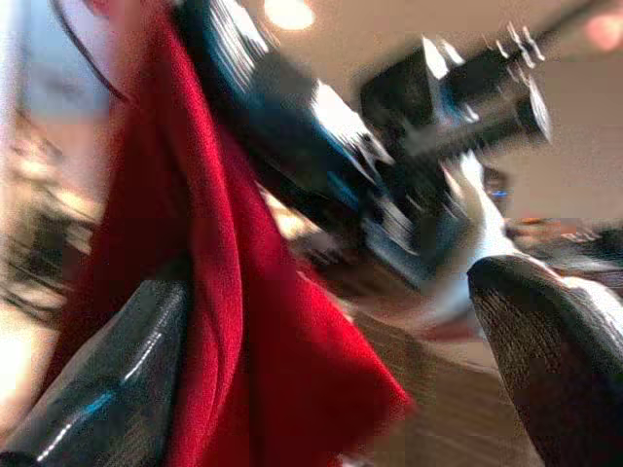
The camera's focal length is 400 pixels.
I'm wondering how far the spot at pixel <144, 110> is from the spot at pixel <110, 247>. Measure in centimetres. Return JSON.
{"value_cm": 3.2}
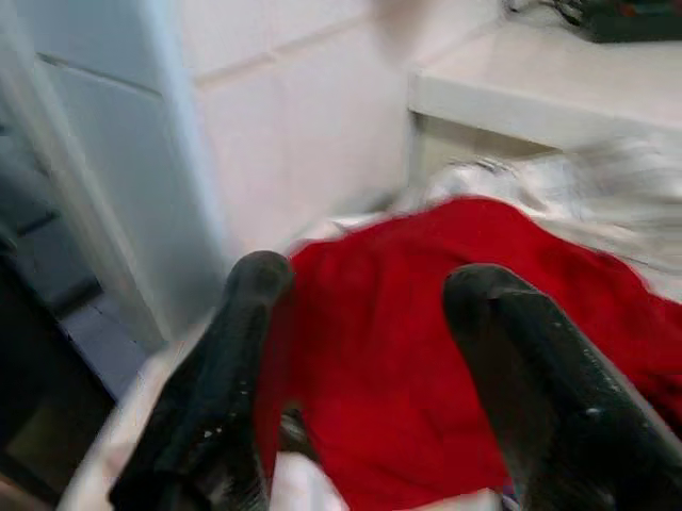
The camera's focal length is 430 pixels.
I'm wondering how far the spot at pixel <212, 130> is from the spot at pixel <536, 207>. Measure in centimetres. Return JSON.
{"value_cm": 21.3}
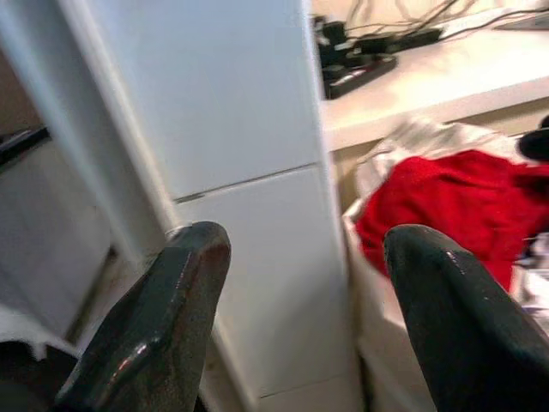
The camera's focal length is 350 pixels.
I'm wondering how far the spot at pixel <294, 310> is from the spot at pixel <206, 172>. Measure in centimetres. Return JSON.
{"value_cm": 19.2}
